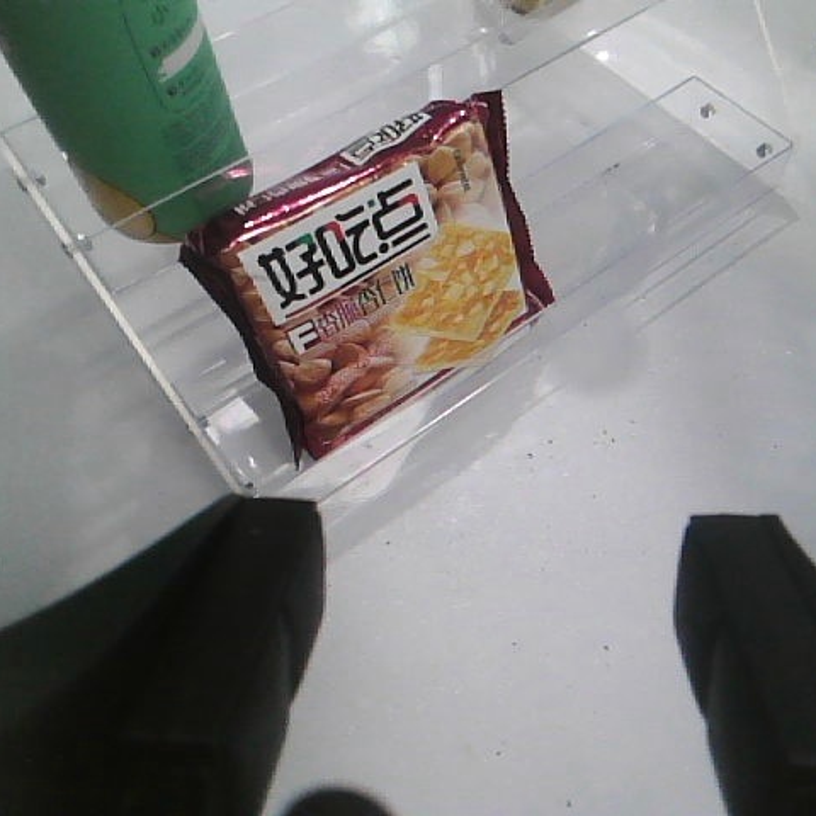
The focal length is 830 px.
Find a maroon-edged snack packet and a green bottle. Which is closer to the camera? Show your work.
Maroon-edged snack packet: pixel (378, 272), depth ≈ 34.4 cm
Green bottle: pixel (121, 75), depth ≈ 27.5 cm
Compare the depths: 27.5 < 34.4
Closer: green bottle
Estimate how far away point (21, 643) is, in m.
0.076
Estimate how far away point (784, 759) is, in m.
0.072
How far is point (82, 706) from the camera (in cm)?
7.0
